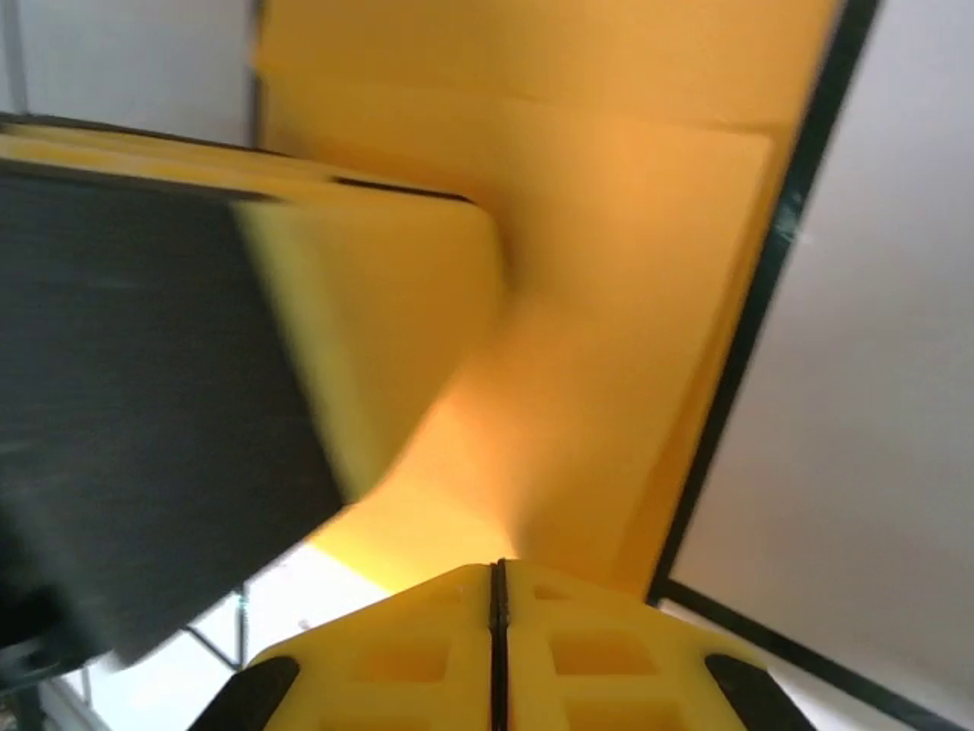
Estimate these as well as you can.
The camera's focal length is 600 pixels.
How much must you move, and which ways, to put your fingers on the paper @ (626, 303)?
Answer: right: 2 centimetres, up: 4 centimetres and forward: 1 centimetre
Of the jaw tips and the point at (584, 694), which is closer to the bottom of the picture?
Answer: the point at (584, 694)
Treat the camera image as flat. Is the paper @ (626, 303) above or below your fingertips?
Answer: above
